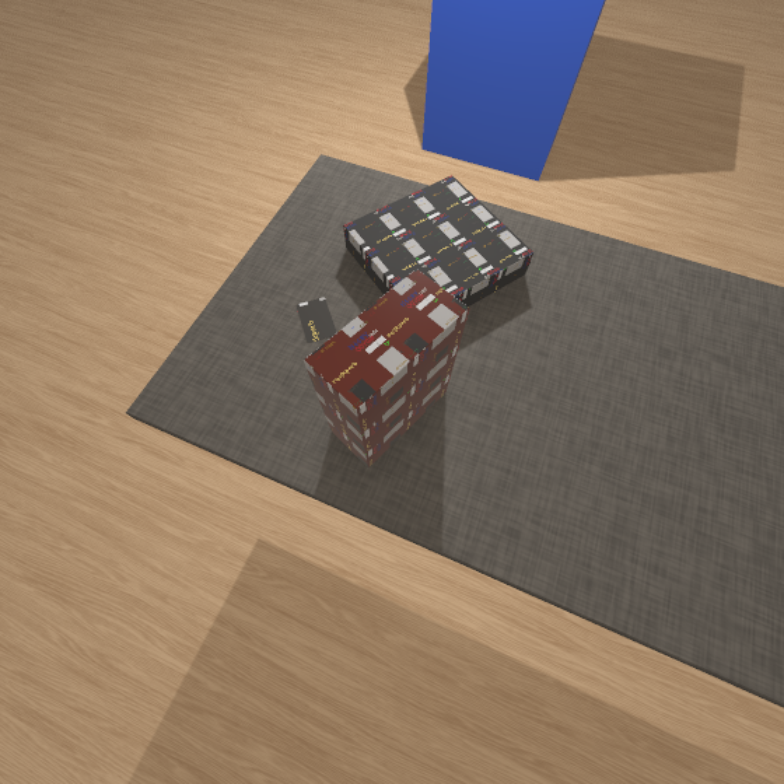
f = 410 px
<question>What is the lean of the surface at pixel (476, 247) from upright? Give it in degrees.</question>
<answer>90</answer>
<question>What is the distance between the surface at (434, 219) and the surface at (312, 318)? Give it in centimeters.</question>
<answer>29.0</answer>
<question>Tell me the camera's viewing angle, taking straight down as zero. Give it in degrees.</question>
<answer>25</answer>
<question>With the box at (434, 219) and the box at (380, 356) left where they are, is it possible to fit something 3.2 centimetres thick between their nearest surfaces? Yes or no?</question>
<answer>yes</answer>
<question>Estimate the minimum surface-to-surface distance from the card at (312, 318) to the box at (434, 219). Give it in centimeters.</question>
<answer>9.3</answer>
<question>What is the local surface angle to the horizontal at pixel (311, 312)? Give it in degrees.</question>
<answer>0</answer>
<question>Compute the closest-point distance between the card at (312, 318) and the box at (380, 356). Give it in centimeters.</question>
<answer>12.7</answer>
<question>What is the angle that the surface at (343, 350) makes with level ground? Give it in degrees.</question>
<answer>0</answer>
